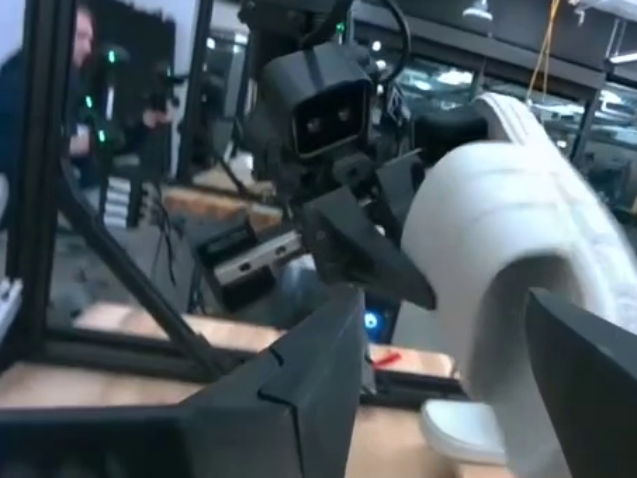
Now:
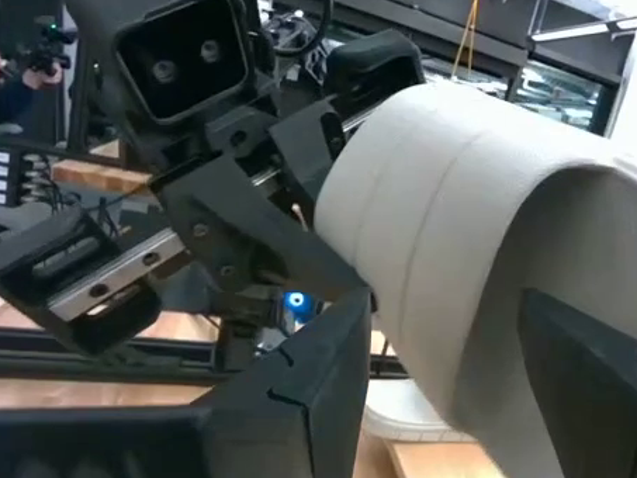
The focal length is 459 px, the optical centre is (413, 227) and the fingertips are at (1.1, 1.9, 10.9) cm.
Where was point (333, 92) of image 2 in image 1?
[419, 146]
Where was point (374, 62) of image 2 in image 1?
[453, 129]
